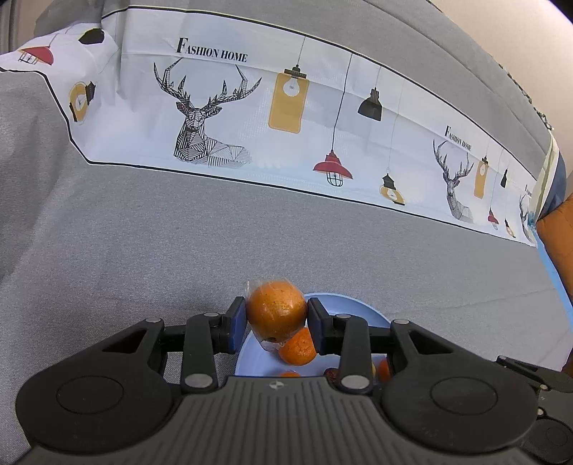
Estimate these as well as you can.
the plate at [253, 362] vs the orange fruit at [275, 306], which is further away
the plate
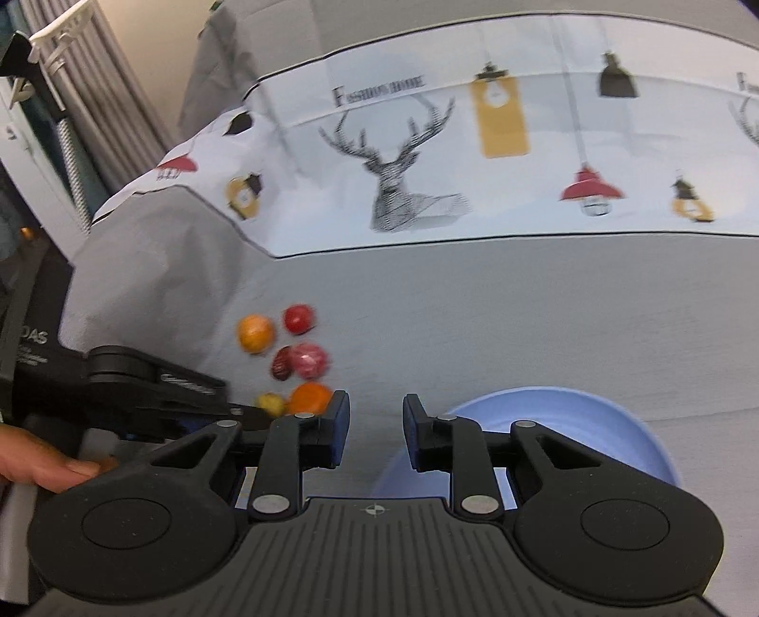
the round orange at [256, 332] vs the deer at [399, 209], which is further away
the deer
